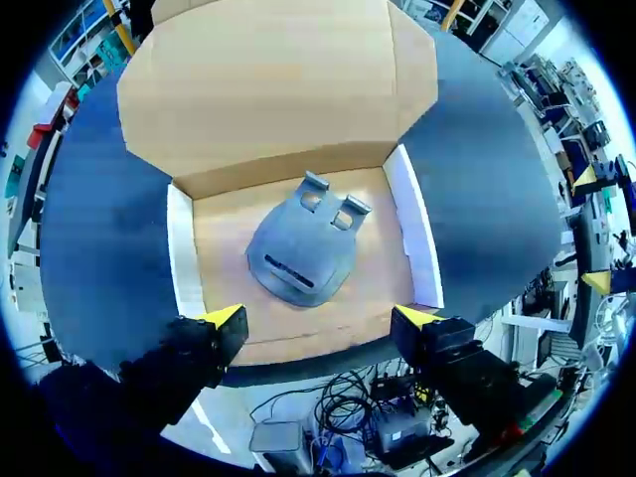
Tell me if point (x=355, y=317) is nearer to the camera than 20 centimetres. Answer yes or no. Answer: Yes
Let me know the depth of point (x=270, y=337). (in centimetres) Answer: 15.8 centimetres
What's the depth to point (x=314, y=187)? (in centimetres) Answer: 16.1 centimetres
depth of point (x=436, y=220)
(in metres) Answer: 0.190 metres
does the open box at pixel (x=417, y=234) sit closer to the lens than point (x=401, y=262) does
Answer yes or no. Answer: Yes
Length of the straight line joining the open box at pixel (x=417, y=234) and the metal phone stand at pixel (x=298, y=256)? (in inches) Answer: 3.7 inches
